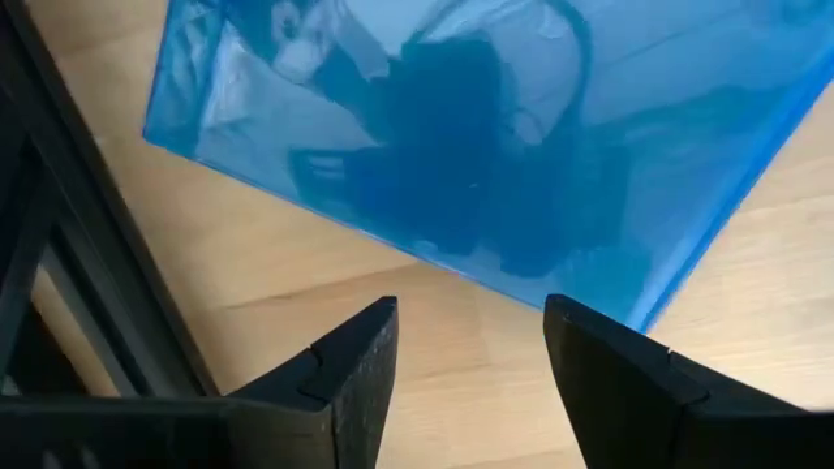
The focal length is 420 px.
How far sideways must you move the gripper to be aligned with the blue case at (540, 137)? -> Right: 28 millimeters.
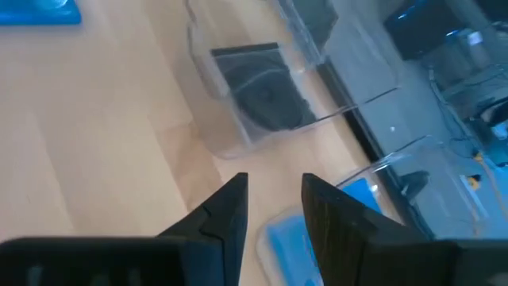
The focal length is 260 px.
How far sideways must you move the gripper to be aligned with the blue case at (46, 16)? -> Left: 223 millimeters.
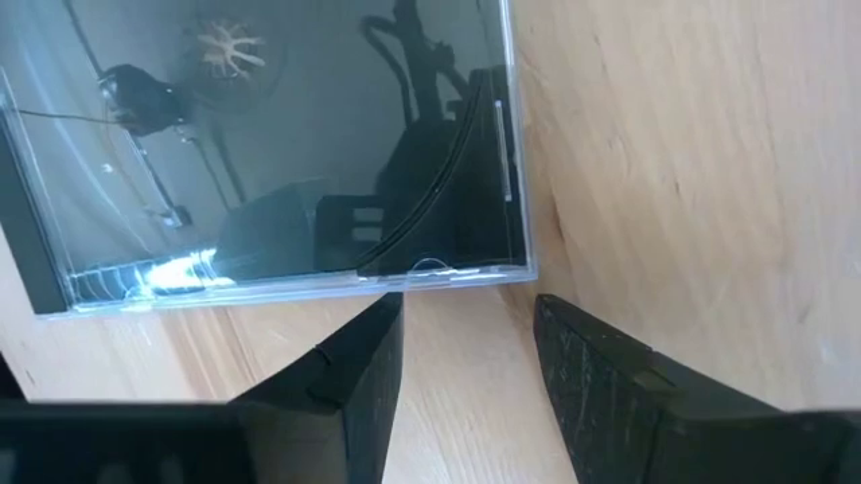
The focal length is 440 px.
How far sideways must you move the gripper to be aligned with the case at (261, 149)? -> Left: 53 millimeters.
